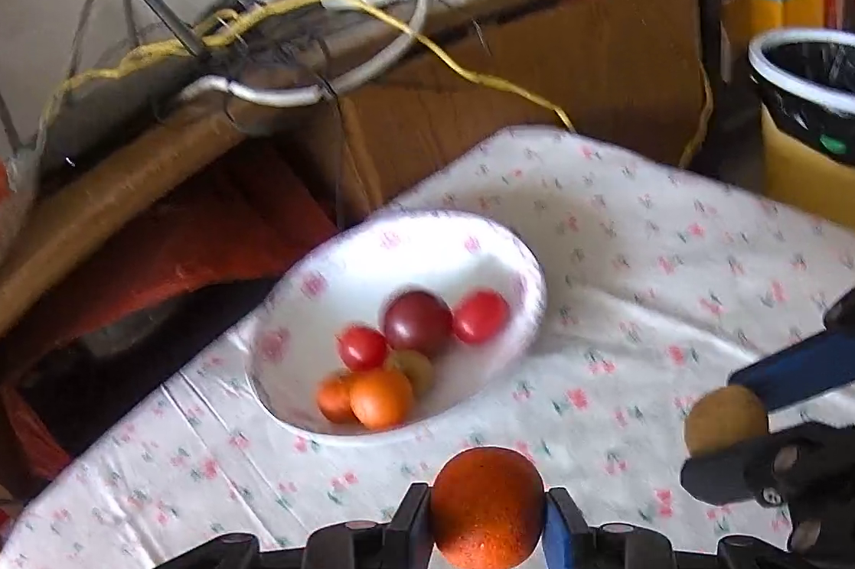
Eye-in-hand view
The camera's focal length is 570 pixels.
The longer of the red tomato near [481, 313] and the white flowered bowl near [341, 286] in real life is the white flowered bowl.
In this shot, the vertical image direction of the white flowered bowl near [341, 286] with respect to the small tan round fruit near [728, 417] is up.
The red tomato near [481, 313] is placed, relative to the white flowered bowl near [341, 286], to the right in this shot.
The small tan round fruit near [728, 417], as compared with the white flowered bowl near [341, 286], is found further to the right in the image.
